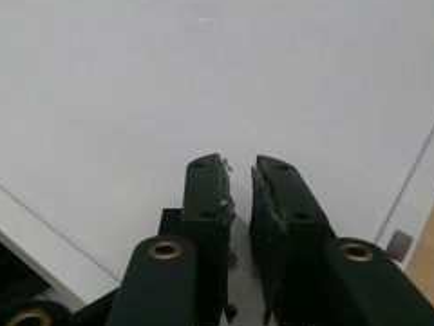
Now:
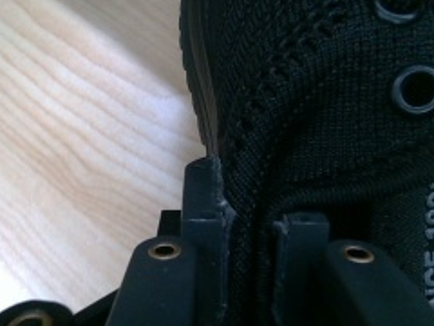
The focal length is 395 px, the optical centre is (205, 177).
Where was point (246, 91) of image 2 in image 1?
out of view
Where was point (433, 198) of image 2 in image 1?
out of view
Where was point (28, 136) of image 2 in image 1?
out of view
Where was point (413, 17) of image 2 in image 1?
out of view
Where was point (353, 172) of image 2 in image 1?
out of view
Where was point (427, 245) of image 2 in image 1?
out of view
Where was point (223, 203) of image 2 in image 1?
on the gripper
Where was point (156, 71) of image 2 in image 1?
out of view
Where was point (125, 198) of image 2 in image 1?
out of view
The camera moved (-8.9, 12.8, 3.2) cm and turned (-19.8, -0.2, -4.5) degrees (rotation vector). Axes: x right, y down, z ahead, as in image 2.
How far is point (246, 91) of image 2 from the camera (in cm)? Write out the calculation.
Match in image 1: out of view, so can't triangulate
Depth ≈ 8.7 cm
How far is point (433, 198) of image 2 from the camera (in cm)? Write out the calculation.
Match in image 1: out of view, so can't triangulate
Depth ≈ 8.4 cm
